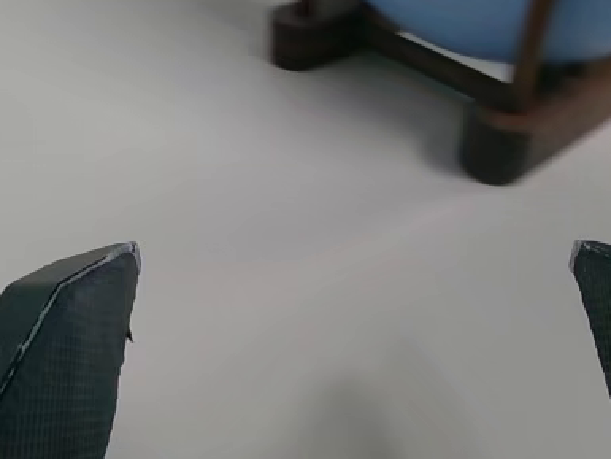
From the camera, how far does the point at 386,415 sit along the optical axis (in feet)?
0.41

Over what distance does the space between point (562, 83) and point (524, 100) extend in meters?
0.03

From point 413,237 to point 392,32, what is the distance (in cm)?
10.6

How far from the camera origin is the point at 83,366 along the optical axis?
79mm

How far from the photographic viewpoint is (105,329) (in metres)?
0.09

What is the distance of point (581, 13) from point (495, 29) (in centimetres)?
2.8

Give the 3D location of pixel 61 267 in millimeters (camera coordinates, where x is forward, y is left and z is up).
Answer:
(83, 33, -5)

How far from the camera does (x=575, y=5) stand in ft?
0.56

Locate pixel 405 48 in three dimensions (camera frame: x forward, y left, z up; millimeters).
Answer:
(235, -38, 68)

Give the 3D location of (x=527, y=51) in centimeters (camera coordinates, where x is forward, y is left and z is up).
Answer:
(17.9, -6.4, 5.1)

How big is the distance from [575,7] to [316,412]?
0.426 feet

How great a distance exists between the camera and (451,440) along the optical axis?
0.397ft

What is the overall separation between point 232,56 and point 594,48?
0.421 feet

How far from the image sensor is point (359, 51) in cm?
25.4

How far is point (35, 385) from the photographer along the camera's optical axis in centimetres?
6.6

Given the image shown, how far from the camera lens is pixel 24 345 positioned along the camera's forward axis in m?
0.07

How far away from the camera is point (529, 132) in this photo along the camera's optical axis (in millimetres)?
186

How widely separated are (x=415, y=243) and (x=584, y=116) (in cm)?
8.6
